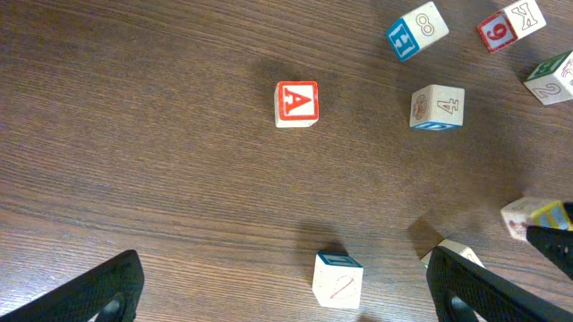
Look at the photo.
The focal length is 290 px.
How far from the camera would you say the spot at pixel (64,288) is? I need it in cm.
The distance between the lens and the spot at pixel (64,288) is 6.7 cm.
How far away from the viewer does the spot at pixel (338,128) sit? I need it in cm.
The spot at pixel (338,128) appears at a camera distance of 25.1 cm.
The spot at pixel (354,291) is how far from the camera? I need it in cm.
Looking through the camera, the spot at pixel (354,291) is about 21.6 cm away.
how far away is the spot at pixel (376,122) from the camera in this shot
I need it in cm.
The camera sees the spot at pixel (376,122) at a depth of 25.5 cm.
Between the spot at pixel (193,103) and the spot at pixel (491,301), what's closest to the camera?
Of the spot at pixel (193,103) and the spot at pixel (491,301), nearest the camera position is the spot at pixel (491,301).
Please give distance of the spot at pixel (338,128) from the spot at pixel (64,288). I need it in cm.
The 3D distance between the spot at pixel (338,128) and the spot at pixel (64,288) comes to 21.6 cm.
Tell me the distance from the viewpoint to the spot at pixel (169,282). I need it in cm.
Relative to the camera, the spot at pixel (169,282) sits at a depth of 22.9 cm.
